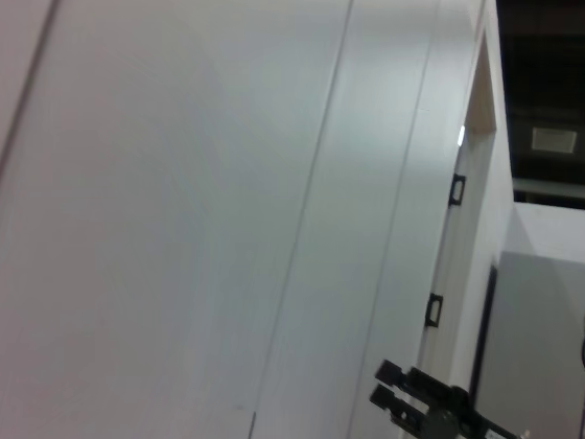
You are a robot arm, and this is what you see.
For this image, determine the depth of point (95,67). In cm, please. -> 32.5 centimetres
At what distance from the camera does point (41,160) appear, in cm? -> 30.4 centimetres
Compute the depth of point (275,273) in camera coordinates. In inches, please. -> 21.0 inches
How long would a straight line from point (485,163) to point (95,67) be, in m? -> 1.071 metres
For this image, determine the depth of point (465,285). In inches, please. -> 49.3 inches
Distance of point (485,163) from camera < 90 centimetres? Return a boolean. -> false
